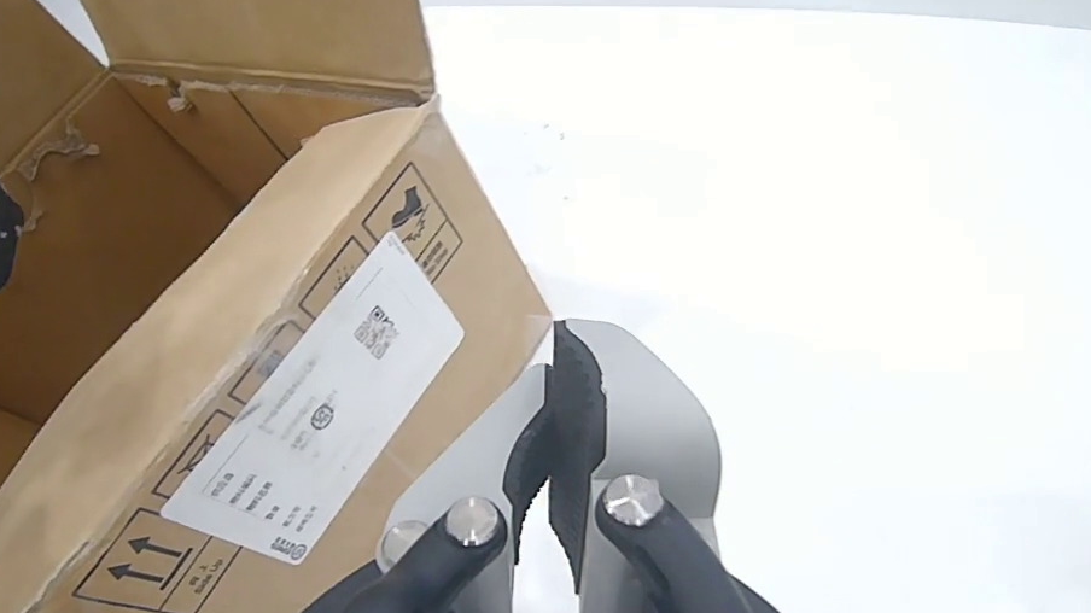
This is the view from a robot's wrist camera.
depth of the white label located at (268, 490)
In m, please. About 0.218 m
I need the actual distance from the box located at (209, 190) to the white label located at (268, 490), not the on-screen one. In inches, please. About 11.5 in
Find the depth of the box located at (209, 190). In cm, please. About 40.7 cm
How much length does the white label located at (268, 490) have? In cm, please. About 12.6 cm
